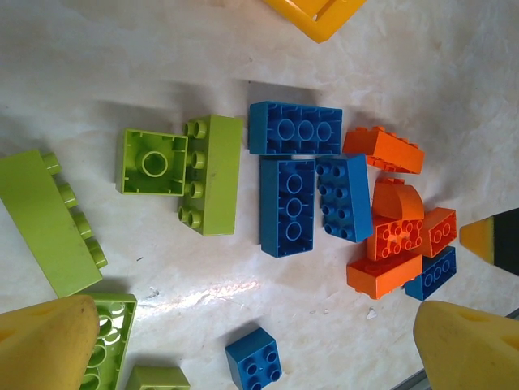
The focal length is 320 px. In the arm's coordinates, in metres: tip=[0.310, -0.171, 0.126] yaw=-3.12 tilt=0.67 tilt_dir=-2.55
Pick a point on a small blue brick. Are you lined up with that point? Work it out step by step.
Small blue brick: pixel (254, 360)
Where the gripper would land if lowered straight down: (150, 236)
Error right in the image: about 0.063 m
Error up in the image: about -0.090 m
Image right, in the arm's axes = (cos(yaw), sin(yaw)) = (cos(-3.12), sin(-3.12)) = (-1.000, -0.022)
Image up, in the arm's axes = (-sin(yaw), cos(yaw)) = (0.022, -1.000)
Move = error right * image right + error up * image up = 0.063 * (-1.000, -0.022) + (-0.090) * (0.022, -1.000) = (-0.065, 0.089) m
New position = tip + move = (0.310, -0.171) + (-0.065, 0.089) = (0.245, -0.082) m
Distance to move = sqrt((-0.065)^2 + 0.089^2) = 0.110 m
Lined up (within 0.02 m)? 0.110 >= 0.02, so no
